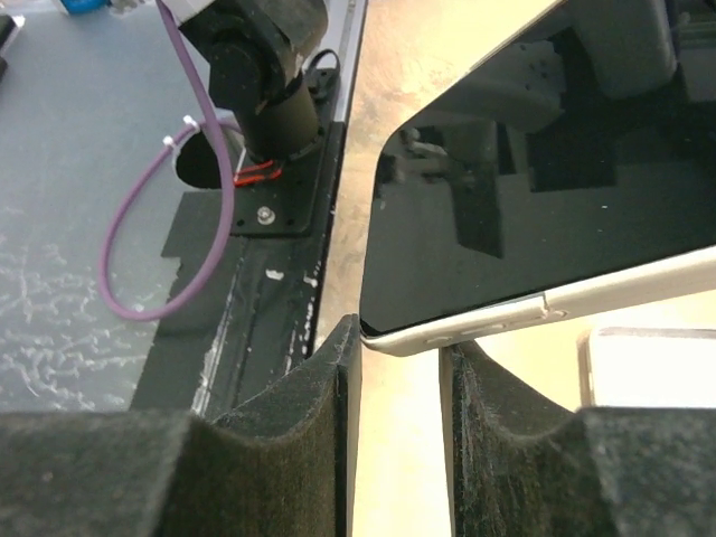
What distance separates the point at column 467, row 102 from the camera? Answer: 13 cm
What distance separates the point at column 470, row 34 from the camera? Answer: 49 cm
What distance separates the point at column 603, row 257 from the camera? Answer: 8 cm
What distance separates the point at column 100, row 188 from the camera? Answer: 45 cm
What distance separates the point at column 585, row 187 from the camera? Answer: 9 cm
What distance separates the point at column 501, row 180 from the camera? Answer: 11 cm
